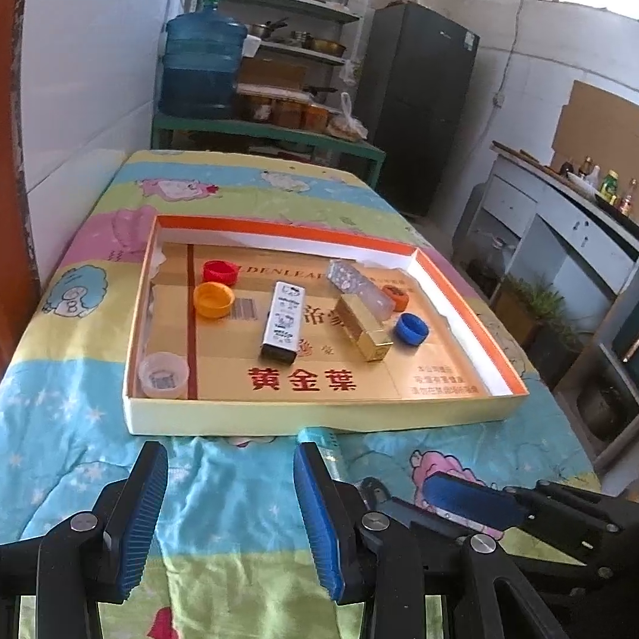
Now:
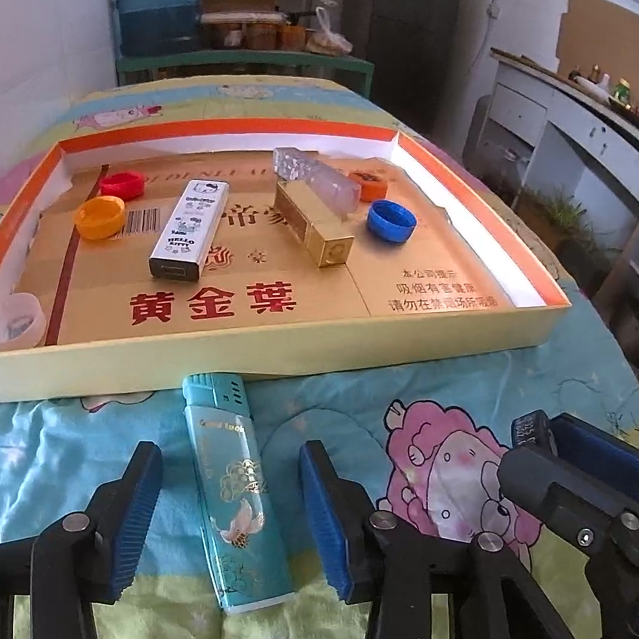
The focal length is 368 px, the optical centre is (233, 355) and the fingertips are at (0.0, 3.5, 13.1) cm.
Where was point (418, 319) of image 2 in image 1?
[431, 402]
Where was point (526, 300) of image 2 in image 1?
[498, 390]
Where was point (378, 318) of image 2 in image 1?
[406, 399]
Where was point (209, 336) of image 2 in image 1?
[315, 405]
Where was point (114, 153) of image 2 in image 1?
[199, 236]
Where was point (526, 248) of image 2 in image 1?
[501, 351]
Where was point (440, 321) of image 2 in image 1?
[444, 403]
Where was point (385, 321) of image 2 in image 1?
[412, 402]
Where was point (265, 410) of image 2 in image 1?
[345, 451]
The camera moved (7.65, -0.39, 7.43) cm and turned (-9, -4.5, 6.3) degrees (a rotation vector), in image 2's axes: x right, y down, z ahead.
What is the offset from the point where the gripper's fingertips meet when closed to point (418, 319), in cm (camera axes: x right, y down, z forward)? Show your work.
In image 1: (431, 402)
Lens distortion: too large to triangulate
Depth ≈ 12.2 cm
Right of the camera ≈ 6.8 cm
Down from the camera ≈ -1.3 cm
From the fingertips = (right, down, depth) - fingertips = (6.8, -1.3, 12.2) - (0.0, 3.5, 13.1) = (6.8, -4.8, -0.9) cm
Would the fingertips close on that exact spot? no
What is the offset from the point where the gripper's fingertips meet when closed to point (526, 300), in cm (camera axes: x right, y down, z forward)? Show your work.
In image 1: (498, 390)
Lens distortion: too large to triangulate
Depth ≈ 16.5 cm
Right of the camera ≈ 17.4 cm
Down from the camera ≈ -3.3 cm
From the fingertips = (right, down, depth) - fingertips = (17.4, -3.3, 16.5) - (0.0, 3.5, 13.1) = (17.4, -6.8, 3.4) cm
Would the fingertips close on that exact spot? no
